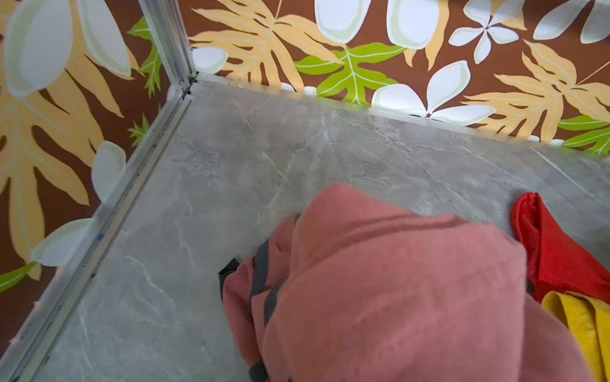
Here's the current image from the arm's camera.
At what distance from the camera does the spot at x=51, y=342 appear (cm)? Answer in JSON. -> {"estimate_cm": 30.0}
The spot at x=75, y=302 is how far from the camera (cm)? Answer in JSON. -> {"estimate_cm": 31.7}
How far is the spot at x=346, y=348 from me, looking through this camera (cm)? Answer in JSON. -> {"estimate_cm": 7.5}
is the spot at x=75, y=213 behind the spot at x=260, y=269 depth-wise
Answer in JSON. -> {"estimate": true}
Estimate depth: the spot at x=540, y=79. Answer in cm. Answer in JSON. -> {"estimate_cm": 40.5}
